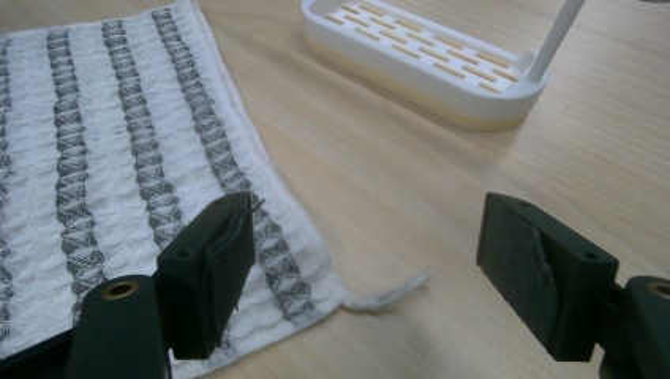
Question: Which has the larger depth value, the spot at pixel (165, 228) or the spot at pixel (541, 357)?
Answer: The spot at pixel (165, 228)

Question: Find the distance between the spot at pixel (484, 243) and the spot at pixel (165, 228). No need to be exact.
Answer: Approximately 0.14 meters

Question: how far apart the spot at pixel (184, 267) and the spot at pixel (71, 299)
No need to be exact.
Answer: Approximately 0.12 meters

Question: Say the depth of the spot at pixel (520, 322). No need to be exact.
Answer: Approximately 0.14 meters

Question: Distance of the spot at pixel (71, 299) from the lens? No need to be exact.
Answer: Approximately 0.14 meters

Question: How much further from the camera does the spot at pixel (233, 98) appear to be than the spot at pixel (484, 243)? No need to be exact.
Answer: Approximately 0.12 meters

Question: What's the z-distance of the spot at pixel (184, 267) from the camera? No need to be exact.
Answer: Approximately 0.06 meters

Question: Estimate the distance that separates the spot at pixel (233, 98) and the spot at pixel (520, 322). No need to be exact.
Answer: Approximately 0.19 meters

